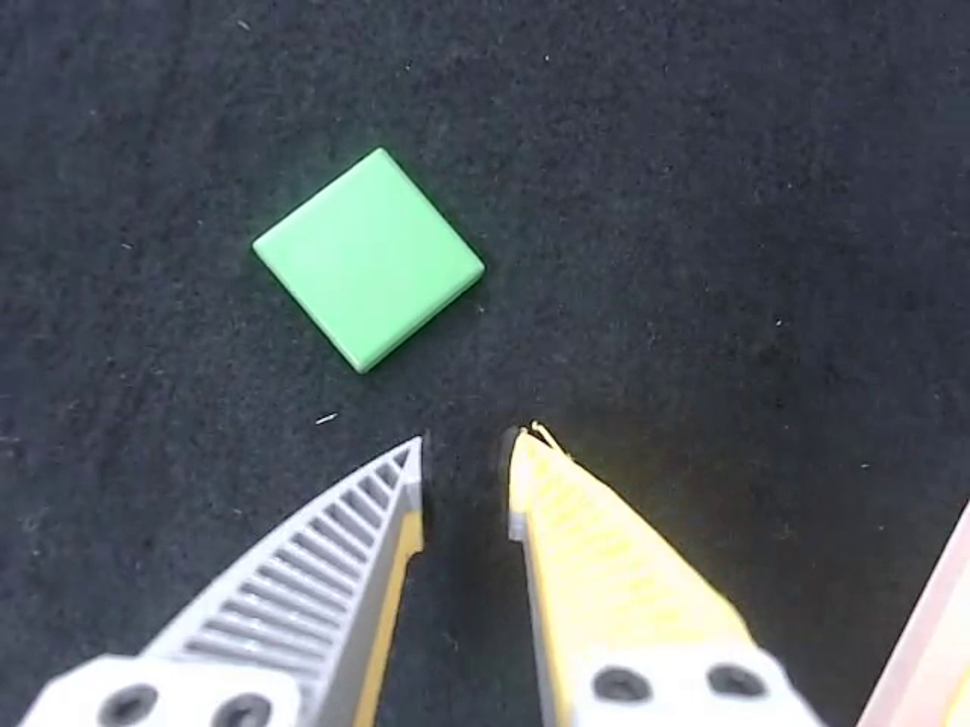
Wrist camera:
At what distance from the camera does the green square appear (meters)? Round it. Answer in a sentence.
From where the picture was taken, the green square is about 0.14 m away.
Do you know how wide the green square is (meters)? Round it. Answer in a sentence.
A gripper closing on the green square needs an opening of about 0.03 m.
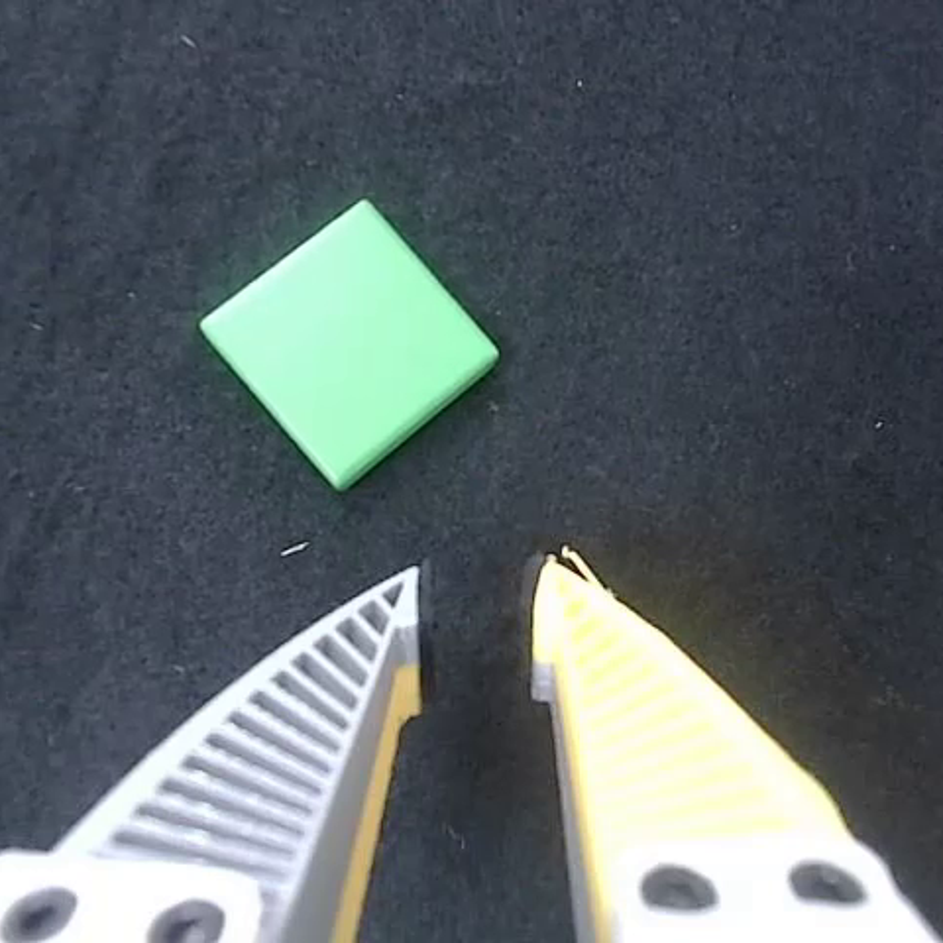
At what distance from the camera does the black cloth appear (meters)? Round it. Answer in a sentence.
From where the picture was taken, the black cloth is about 0.16 m away.
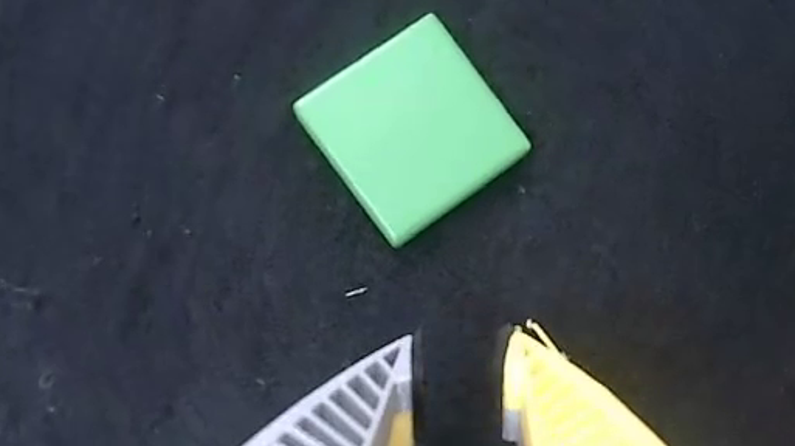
At what distance from the camera does the square appear (meters)? Round it. Answer in a sentence.
From where the picture was taken, the square is about 0.14 m away.
